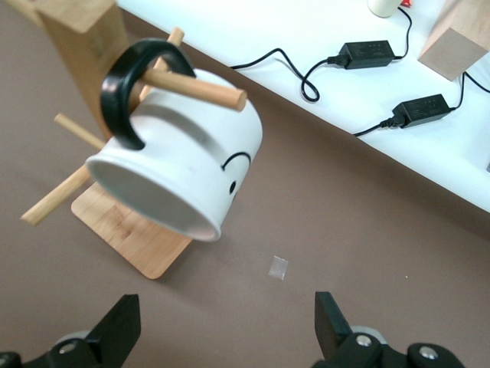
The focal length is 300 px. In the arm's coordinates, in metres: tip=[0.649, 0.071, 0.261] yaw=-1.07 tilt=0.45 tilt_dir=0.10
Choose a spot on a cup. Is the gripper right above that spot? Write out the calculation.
Cup: pixel (181, 172)
Where the gripper would land: (206, 291)
Gap right in the picture ≈ -0.029 m
Gap up in the picture ≈ 0.066 m
Picture right, in the arm's axes = (cos(yaw), sin(yaw)) = (cos(-1.07), sin(-1.07)) = (0.480, -0.877)
Picture up, in the arm's axes = (-sin(yaw), cos(yaw)) = (0.877, 0.480)
Move = gap right × picture right + gap up × picture up = -0.029 × (0.480, -0.877) + 0.066 × (0.877, 0.480) = (0.044, 0.057) m
Goal = tip + move = (0.649, 0.071) + (0.044, 0.057) = (0.693, 0.128) m
Distance to move = √(0.044² + 0.057²) = 0.072 m
Lined up (within 0.02 m)? 0.072 ≥ 0.02, so no
